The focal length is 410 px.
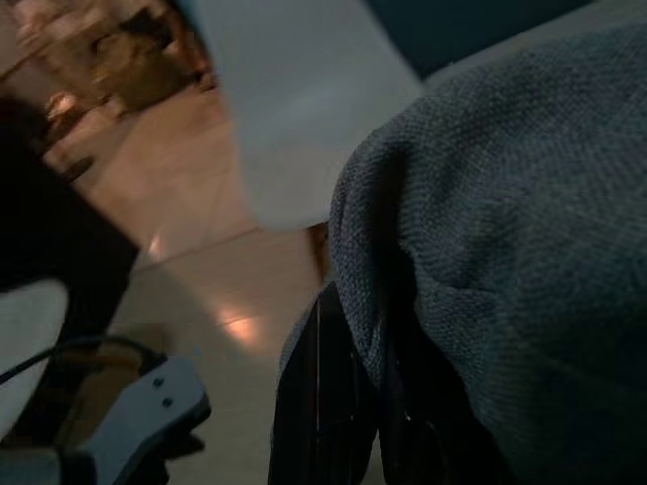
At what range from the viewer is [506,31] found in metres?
0.851

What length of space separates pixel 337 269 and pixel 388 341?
0.017 meters

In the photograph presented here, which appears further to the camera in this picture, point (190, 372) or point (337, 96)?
point (337, 96)

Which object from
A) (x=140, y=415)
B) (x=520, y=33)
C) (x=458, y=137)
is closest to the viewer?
(x=458, y=137)

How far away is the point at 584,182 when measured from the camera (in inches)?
2.19

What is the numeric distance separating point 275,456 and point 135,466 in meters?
0.213

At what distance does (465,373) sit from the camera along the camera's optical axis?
0.067m

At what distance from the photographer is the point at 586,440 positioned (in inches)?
2.49

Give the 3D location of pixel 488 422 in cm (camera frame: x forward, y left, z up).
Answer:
(6.5, -2.6, -3.0)

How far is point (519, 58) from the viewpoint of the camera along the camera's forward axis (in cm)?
6.2

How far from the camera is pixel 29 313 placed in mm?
838

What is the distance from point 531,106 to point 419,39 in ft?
2.971

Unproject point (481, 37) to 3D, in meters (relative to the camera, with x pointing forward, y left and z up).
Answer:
(0.854, -0.329, 0.417)

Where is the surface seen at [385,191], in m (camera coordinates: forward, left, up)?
(0.067, -0.010, 0.008)

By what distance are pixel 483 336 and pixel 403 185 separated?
0.088ft

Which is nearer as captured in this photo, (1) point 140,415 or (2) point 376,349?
(2) point 376,349

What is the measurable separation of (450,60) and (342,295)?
92.3 centimetres

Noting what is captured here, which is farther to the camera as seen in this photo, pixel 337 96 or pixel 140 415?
pixel 337 96

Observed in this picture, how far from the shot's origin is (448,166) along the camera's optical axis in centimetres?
6.3

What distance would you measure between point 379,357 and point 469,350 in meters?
0.015

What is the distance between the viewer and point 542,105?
0.060 meters

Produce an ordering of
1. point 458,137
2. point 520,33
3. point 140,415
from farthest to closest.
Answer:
point 520,33 → point 140,415 → point 458,137

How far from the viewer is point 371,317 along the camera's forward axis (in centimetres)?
7.3
